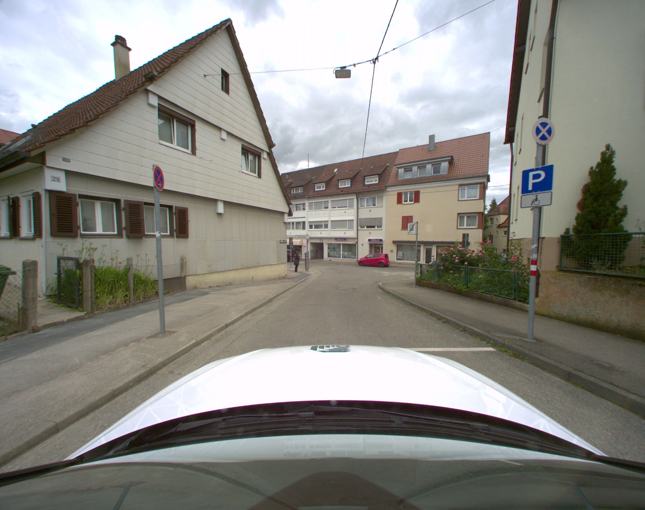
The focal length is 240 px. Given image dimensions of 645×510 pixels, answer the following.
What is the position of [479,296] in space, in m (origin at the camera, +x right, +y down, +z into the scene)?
(4.77, 1.33, 7.55)

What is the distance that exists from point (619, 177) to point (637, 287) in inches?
93.8

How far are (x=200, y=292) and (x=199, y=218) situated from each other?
2.67 metres

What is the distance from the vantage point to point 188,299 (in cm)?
727

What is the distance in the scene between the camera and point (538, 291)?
564 cm

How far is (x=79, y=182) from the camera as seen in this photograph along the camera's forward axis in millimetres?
6127

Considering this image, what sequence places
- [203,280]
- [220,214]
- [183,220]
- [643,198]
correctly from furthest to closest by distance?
[220,214] → [203,280] → [183,220] → [643,198]

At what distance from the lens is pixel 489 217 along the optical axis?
39644 millimetres

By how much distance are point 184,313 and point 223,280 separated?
4.47 meters

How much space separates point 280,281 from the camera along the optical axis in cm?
1289

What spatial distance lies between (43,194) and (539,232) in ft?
38.2

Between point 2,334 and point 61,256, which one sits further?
point 61,256

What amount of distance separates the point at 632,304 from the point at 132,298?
10.3m

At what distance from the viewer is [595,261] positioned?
4.63m

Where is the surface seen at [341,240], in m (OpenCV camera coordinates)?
(1.92, -1.79, 33.17)

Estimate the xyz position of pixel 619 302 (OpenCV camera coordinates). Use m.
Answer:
(4.95, 0.82, 4.09)

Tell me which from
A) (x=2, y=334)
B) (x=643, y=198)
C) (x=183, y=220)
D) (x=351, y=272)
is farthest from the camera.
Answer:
(x=351, y=272)

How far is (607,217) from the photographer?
4.41m

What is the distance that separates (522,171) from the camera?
4158 millimetres

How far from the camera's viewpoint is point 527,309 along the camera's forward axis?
5.84m

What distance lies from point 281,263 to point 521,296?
1049 cm

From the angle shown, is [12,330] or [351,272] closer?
[12,330]

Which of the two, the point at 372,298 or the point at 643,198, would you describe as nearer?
the point at 643,198
